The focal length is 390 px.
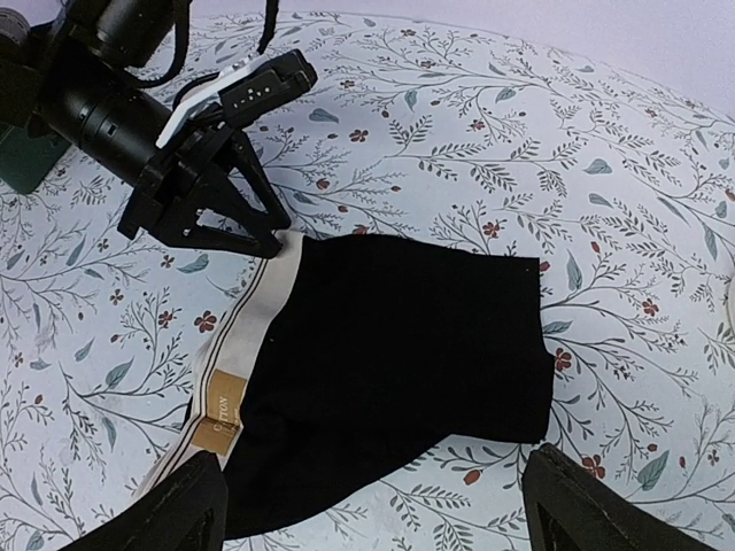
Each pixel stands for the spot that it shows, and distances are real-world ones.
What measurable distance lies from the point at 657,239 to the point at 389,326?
0.774 feet

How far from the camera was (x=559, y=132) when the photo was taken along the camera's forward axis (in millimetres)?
321

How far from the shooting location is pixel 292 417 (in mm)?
216

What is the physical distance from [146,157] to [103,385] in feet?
0.57

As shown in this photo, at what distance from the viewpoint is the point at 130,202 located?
19.7 centimetres

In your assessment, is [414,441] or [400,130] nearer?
[414,441]

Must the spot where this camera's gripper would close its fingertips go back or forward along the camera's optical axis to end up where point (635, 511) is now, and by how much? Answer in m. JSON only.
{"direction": "back", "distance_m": 0.039}

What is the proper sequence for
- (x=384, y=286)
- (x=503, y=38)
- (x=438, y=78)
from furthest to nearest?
1. (x=503, y=38)
2. (x=438, y=78)
3. (x=384, y=286)

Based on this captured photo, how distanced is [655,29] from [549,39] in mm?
136

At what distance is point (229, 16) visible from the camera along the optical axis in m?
0.48

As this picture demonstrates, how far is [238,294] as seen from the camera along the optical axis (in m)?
0.27

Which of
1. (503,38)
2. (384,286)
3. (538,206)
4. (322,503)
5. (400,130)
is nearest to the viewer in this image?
(322,503)

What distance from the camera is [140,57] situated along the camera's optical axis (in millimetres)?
187

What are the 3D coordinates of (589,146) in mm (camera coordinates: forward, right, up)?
(312, 205, 118)

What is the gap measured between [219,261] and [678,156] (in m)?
0.45

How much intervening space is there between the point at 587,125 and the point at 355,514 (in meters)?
0.38

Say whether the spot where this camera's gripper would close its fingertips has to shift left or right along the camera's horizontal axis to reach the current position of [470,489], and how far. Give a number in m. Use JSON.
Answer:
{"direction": "right", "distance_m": 0.058}

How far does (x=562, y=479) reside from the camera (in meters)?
0.07

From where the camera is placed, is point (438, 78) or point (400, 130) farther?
point (438, 78)

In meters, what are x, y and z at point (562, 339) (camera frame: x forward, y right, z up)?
(0.237, 0.129, -0.044)

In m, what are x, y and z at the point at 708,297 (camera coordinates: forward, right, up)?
(0.237, 0.278, -0.021)

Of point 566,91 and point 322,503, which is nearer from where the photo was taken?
point 322,503

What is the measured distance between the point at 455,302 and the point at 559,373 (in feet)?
0.28

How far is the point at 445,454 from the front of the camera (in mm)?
212

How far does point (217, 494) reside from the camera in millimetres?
89

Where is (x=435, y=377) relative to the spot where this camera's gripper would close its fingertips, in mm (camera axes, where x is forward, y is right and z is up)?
(136, 39, -11)

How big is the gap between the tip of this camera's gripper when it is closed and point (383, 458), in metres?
0.13
